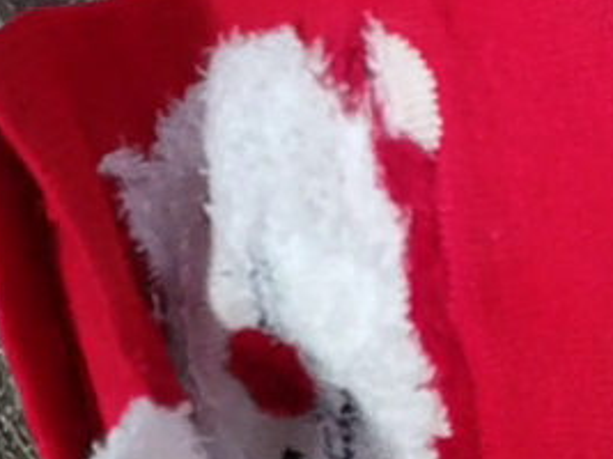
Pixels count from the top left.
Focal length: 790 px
### what is distance of the spot at (347,251) to the camera
Use cm. Round it. Number only.
7

### Less than 20 centimetres from the camera: is that where the spot at (177,352) is? Reply YES or NO.
YES.

### 20 centimetres: is the spot at (276,90) farther than that from the camera? Reply YES or NO.
NO.

### Please verify whether the lens is less than 5 centimetres from the spot at (237,407). Reply YES or NO.
NO.

### Judging from the image, how far is the spot at (595,453) from the spot at (276,90), in cm? Round it. Number only.
4

### the depth at the spot at (148,310), in cm? Round it. Number only.
7

### Find out if the spot at (120,430) is farther than 4.4 centimetres from the camera
Reply YES or NO.
YES.

